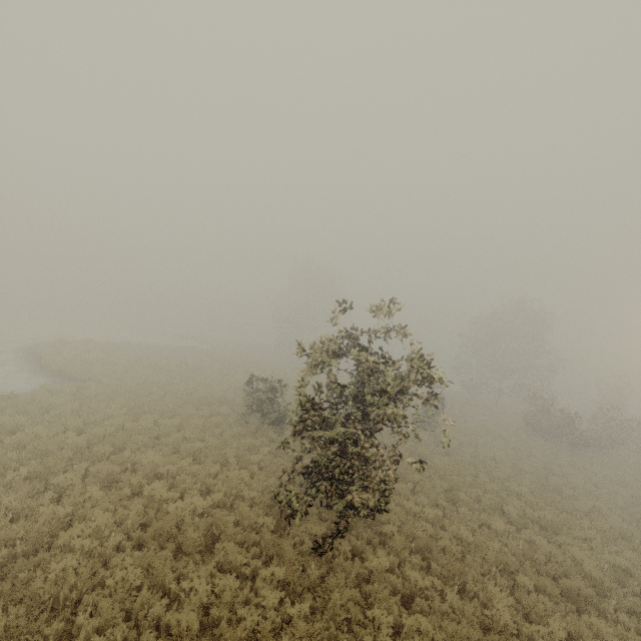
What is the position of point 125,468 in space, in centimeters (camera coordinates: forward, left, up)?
(1096, 666, -505)

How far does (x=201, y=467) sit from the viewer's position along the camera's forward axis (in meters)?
11.1

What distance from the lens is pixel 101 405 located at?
623 inches

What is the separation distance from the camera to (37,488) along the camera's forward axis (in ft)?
29.5

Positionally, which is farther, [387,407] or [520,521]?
[520,521]

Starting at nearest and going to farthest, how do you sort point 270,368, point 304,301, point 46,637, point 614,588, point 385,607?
1. point 46,637
2. point 385,607
3. point 614,588
4. point 270,368
5. point 304,301

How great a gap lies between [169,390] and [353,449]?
15908mm

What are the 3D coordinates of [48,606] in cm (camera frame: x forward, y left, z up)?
(578, 491, -516)

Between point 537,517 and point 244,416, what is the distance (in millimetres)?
13424

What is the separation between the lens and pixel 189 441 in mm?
13688

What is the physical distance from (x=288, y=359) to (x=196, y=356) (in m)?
18.6

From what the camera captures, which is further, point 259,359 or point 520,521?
point 259,359

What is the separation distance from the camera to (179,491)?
33.1ft

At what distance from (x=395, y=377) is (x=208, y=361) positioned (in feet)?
102

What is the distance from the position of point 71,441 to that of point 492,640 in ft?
44.8

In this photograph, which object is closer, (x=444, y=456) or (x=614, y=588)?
(x=614, y=588)

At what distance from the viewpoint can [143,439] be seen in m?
12.9

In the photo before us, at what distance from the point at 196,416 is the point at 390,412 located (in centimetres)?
1253

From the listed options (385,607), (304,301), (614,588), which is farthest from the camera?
(304,301)

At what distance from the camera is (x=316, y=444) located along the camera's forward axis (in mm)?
8844

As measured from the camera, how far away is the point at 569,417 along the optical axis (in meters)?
26.3

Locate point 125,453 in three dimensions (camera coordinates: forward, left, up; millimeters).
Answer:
(11250, 6838, -4658)
